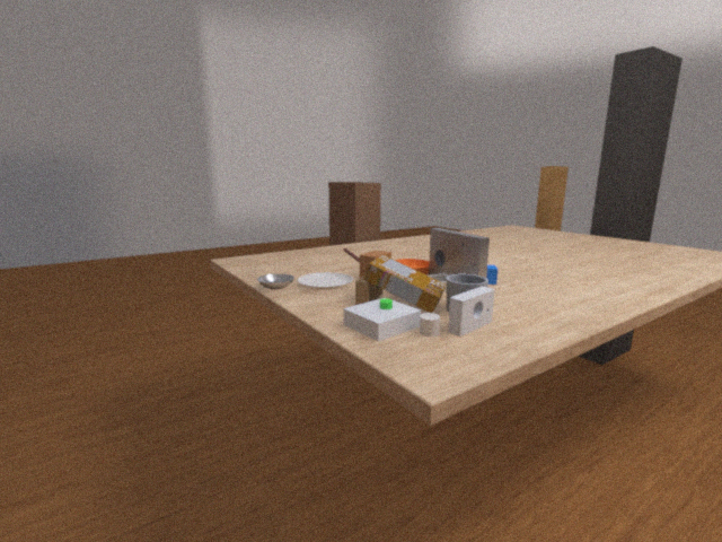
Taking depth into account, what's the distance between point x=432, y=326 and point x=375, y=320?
0.099 m

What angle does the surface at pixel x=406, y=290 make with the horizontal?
90 degrees

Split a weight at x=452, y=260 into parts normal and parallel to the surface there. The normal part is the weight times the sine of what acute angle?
0 degrees

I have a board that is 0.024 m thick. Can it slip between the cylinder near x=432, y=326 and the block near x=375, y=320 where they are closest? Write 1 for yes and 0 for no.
0

